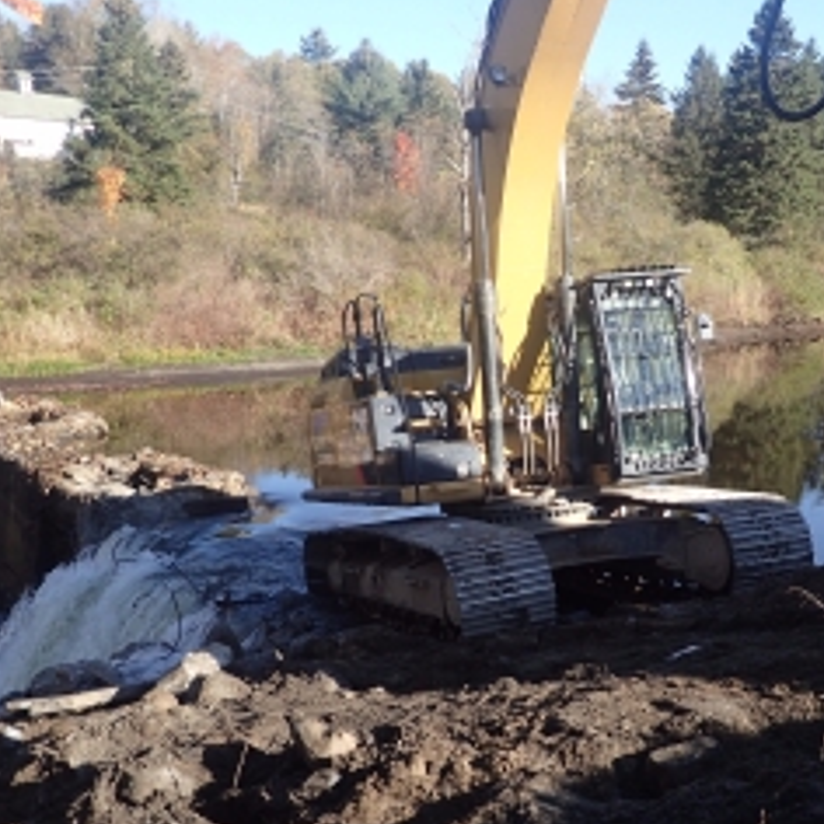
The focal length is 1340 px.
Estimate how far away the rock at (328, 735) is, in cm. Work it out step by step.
Endpoints: (288, 719), (359, 745)
Actual span ≈ 27.2 cm
Span in pixels = √((359 - 288)² + (745 - 719)²) = 76 px
Distance = focal length · actual span / span in pixels = 1340 · 27.2 / 76 = 479.6 cm
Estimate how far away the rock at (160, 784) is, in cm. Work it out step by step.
Endpoints: (119, 794), (202, 783)
Actual span ≈ 29.7 cm
Span in pixels = √((202 - 119)² + (794 - 783)²) = 84 px
Distance = focal length · actual span / span in pixels = 1340 · 29.7 / 84 = 473.8 cm
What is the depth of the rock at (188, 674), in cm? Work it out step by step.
Endpoints: (149, 696), (222, 652)
Actual span ≈ 42.7 cm
Span in pixels = √((222 - 149)² + (696 - 652)²) = 85 px
Distance = focal length · actual span / span in pixels = 1340 · 42.7 / 85 = 673.2 cm
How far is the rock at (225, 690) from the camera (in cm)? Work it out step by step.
Endpoints: (193, 700), (250, 686)
Actual span ≈ 27.4 cm
Span in pixels = √((250 - 193)² + (700 - 686)²) = 59 px
Distance = focal length · actual span / span in pixels = 1340 · 27.4 / 59 = 622.3 cm
